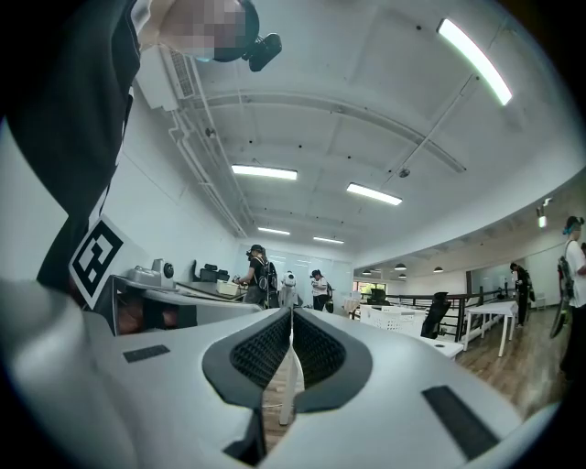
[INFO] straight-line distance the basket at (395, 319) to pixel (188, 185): 400 centimeters
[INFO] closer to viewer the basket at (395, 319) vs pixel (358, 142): the basket at (395, 319)
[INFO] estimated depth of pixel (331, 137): 229 centimeters
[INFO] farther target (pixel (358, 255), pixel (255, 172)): pixel (358, 255)
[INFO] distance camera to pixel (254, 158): 307 centimeters
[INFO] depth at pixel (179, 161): 224 centimeters
